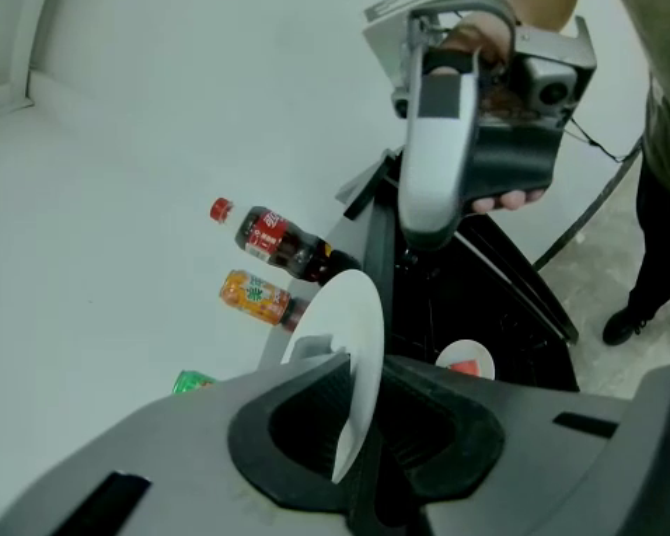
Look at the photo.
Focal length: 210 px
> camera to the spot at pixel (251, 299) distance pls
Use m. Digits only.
0.336
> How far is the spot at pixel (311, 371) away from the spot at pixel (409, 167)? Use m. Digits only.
0.100
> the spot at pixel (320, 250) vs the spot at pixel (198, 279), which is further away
spot at pixel (198, 279)
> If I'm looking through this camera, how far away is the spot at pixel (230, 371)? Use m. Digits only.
0.412
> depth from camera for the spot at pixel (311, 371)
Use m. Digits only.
0.094
